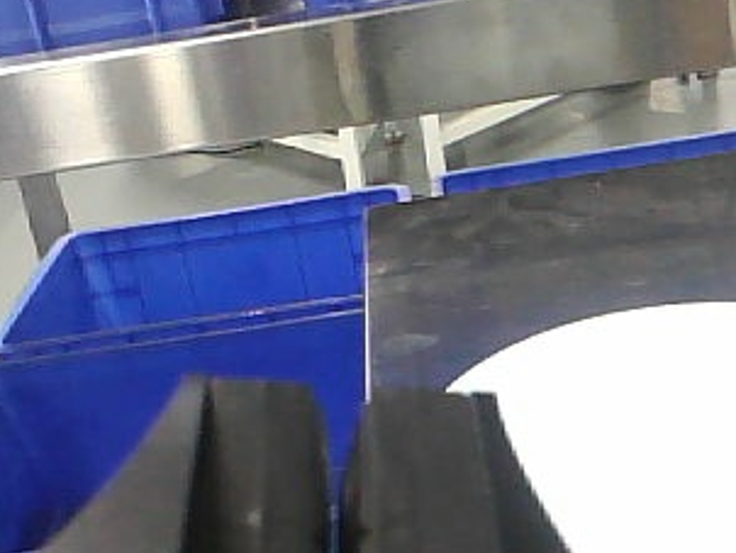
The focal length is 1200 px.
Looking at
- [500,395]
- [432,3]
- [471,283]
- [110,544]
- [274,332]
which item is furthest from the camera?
[274,332]

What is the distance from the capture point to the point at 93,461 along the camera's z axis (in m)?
1.24

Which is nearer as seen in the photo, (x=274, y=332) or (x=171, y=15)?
(x=171, y=15)

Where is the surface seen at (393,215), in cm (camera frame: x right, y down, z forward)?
(1.3, -3.2, 62.8)

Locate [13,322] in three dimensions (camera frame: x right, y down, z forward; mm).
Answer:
(-377, 50, 1267)

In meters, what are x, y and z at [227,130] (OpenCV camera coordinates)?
(-0.075, -0.078, 0.635)

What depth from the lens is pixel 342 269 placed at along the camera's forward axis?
1594 millimetres

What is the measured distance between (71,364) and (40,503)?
0.504 ft

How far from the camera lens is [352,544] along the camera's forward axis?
93 millimetres

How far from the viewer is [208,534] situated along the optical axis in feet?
0.31

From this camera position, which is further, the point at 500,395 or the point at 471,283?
the point at 471,283

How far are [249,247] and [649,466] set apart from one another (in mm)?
1218

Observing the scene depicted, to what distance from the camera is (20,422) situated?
3.981ft

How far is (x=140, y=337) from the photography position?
120.0 centimetres

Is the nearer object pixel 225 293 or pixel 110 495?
pixel 110 495

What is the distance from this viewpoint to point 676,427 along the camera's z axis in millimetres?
405

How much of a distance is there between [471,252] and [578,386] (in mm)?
156

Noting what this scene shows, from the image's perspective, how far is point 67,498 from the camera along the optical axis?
1.25 metres

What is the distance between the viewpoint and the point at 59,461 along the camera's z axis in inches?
48.58

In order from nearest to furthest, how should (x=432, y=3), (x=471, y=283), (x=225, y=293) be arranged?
1. (x=471, y=283)
2. (x=432, y=3)
3. (x=225, y=293)

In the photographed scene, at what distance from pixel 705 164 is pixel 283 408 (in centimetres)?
55.1

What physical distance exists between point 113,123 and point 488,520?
0.57m

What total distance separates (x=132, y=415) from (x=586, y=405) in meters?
0.87
